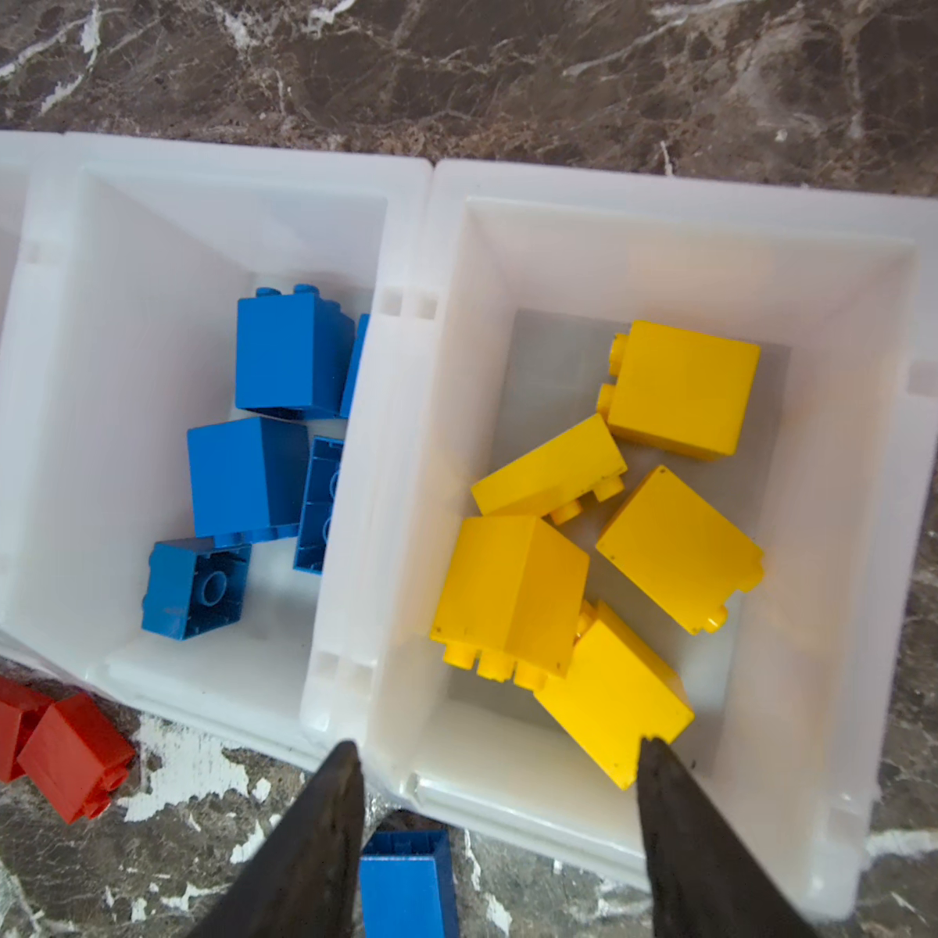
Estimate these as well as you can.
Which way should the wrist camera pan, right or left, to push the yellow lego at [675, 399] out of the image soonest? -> left
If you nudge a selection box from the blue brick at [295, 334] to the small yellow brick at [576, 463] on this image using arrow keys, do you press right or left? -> right
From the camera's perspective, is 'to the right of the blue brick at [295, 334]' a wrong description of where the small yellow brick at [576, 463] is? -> no
